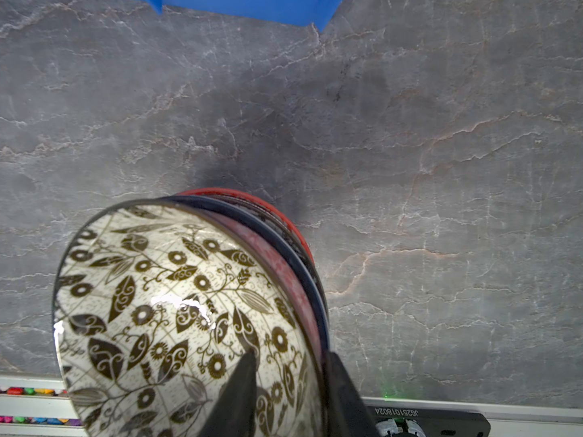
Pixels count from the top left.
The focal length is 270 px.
Prompt: Depth of pixel <569, 53> from the viewer?
A) 44 cm
B) 95 cm
C) 20 cm
Response: C) 20 cm

Prompt: Find the depth of pixel <89, 197>.
A) 32 cm
B) 20 cm
Response: B) 20 cm

Prompt: Estimate the distance from the camera to pixel <393, 393>.
A) 37 cm
B) 26 cm
Response: B) 26 cm

Prompt: In terms of depth, which comes first from the camera: pixel <509, 375> or pixel <524, 96>?
A) pixel <509, 375>
B) pixel <524, 96>
Response: B) pixel <524, 96>

Prompt: Are the camera and pixel <108, 356> separated by more than 20 cm?
A) Yes
B) No
Response: B) No

Prompt: Pixel <408, 280> closer than 43 cm to the lens?
A) No
B) Yes
Response: B) Yes

